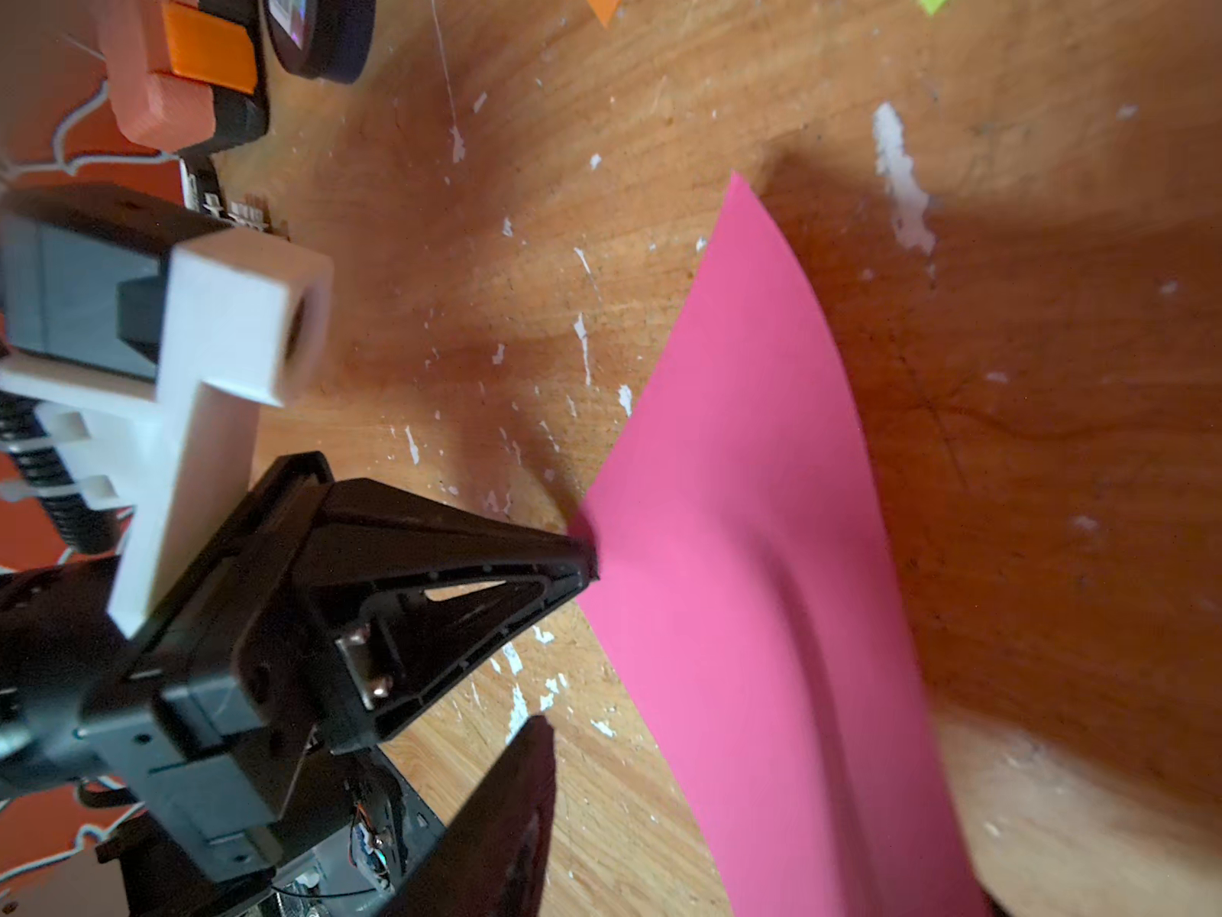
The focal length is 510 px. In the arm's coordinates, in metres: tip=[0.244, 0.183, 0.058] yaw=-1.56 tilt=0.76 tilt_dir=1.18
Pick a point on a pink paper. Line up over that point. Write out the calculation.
Pink paper: at (743, 609)
Going straight down, the gripper lands at: (801, 644)
Error right in the picture ≈ -0.017 m
Error up in the picture ≈ 0.003 m
Picture right, in the arm's axes = (cos(yaw), sin(yaw)) = (cos(-1.56), sin(-1.56)) = (0.011, -1.000)
Picture up, in the arm's axes = (-sin(yaw), cos(yaw)) = (1.000, 0.011)
Move = error right × picture right + error up × picture up = -0.017 × (0.011, -1.000) + 0.003 × (1.000, 0.011) = (0.003, 0.017) m
New position = tip + move = (0.244, 0.183) + (0.003, 0.017) = (0.247, 0.200) m
Distance to move = √(0.003² + 0.017²) = 0.017 m
Lined up already (within 0.02 m)? 0.017 < 0.02, so yes
